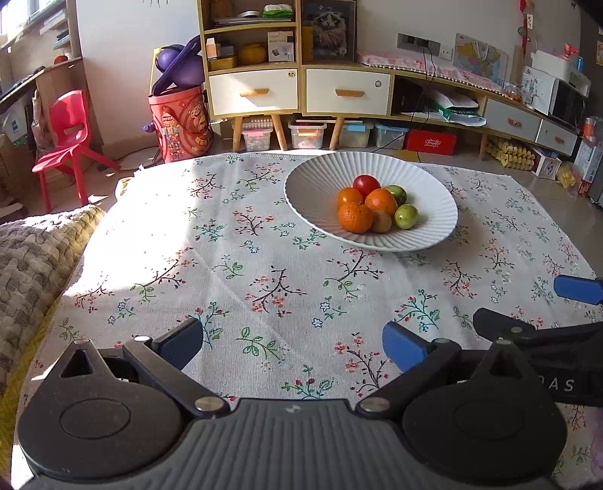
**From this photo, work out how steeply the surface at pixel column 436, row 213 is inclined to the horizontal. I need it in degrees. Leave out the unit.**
31

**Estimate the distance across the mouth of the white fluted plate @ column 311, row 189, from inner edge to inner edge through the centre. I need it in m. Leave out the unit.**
0.193

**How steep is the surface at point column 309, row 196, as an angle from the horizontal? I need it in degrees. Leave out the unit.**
24

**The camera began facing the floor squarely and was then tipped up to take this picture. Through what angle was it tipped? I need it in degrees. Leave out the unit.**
47

